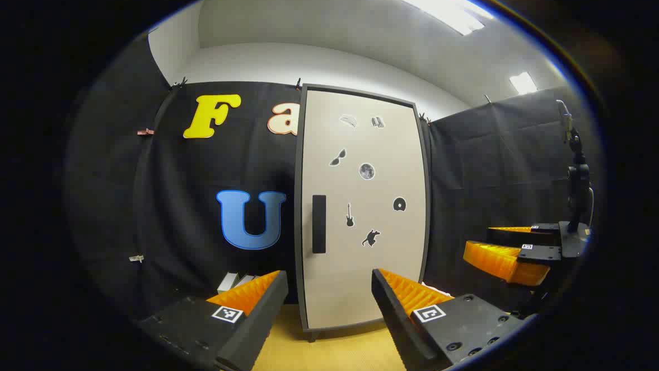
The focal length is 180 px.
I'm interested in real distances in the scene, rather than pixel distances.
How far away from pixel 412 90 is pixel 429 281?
202.8 centimetres

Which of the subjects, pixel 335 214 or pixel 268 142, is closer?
pixel 335 214

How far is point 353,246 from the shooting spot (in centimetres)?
42.0

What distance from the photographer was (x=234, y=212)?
74.4cm

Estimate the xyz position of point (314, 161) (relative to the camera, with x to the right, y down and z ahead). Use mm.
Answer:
(-37, -68, 433)

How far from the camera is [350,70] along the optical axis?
4.116 feet

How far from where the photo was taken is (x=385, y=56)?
1.48 m

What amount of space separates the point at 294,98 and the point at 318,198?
0.89 m

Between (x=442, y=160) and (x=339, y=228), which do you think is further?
(x=442, y=160)

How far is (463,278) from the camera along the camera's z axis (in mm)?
788

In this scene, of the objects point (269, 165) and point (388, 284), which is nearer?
point (388, 284)

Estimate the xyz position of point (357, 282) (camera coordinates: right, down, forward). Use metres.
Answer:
(0.076, 0.294, 0.410)

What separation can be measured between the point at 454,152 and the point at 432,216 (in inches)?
22.56

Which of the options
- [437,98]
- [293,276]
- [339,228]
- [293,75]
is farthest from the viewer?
[437,98]

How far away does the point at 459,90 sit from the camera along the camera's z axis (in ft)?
5.58

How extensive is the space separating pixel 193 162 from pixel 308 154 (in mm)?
676

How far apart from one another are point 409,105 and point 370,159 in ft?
0.98

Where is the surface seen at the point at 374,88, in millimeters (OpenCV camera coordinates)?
(390, -939, 1296)

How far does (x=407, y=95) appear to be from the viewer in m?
1.44

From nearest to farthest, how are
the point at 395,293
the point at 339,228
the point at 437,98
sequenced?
the point at 395,293, the point at 339,228, the point at 437,98

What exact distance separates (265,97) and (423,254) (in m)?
1.15

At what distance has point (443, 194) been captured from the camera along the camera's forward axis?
1.12 m

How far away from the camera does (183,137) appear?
681mm
